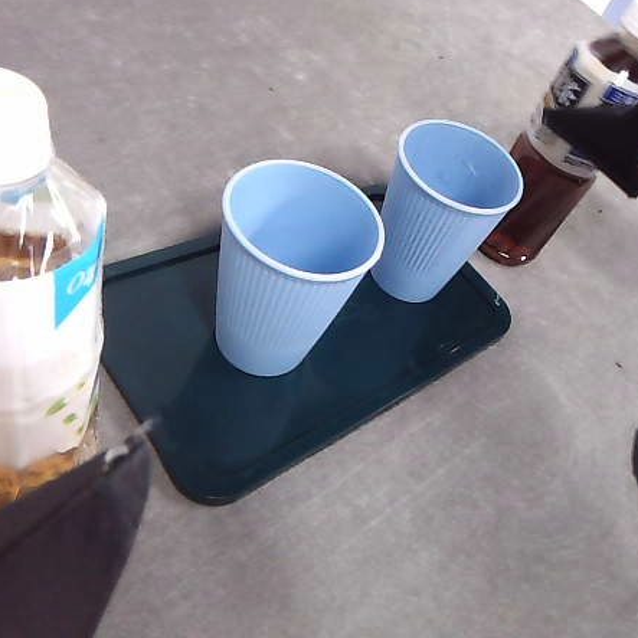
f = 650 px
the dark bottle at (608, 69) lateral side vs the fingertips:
right
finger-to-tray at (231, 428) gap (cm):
26.1
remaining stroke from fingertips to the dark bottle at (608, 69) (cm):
32.4
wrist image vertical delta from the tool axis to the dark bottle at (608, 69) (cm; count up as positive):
5.8
